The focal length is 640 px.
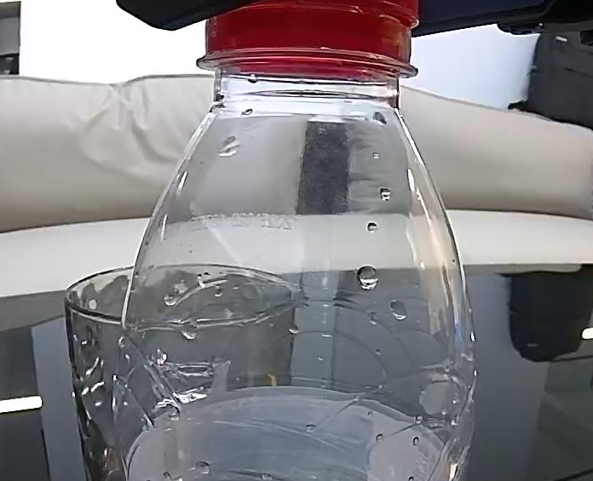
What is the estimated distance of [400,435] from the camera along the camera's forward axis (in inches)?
3.24

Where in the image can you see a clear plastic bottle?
(294, 324)

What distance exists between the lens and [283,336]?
82 mm

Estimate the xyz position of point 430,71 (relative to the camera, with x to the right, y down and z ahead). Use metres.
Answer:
(0.361, -0.478, 1.678)

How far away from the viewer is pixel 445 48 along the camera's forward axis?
1.67 m

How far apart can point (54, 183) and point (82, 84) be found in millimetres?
234

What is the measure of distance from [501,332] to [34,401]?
1.114 ft

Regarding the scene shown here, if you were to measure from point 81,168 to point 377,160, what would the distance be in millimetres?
1240

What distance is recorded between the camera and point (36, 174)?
1.20 meters

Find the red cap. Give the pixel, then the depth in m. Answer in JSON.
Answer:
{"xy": [311, 20], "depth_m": 0.081}

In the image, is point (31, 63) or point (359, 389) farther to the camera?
point (31, 63)

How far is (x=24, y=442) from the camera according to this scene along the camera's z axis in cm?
28.4

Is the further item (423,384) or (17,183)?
(17,183)

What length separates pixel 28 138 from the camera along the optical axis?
1.19 m

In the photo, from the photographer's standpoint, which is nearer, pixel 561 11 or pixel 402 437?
pixel 402 437

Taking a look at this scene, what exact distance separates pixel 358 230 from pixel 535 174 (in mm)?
1601

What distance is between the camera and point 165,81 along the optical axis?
134.7 centimetres

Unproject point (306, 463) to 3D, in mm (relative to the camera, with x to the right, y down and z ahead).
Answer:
(1, 29, 80)

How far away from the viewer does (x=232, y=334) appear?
0.273ft

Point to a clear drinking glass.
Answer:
[94, 392]

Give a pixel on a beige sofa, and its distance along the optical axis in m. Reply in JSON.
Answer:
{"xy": [92, 159], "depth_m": 1.245}
